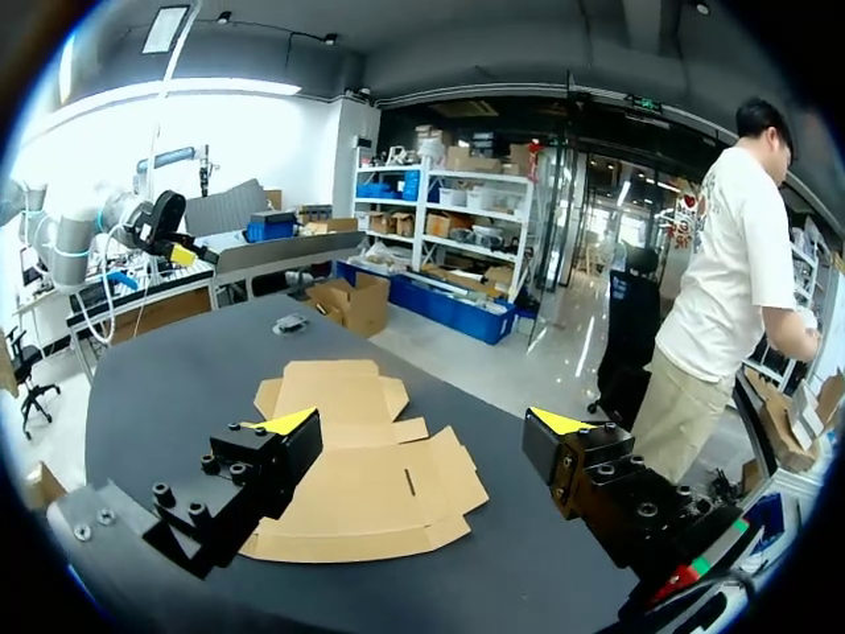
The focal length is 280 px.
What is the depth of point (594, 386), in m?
1.77
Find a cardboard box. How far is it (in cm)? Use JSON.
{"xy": [362, 303], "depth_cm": 202.8}
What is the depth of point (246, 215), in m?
2.46
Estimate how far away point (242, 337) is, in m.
0.58
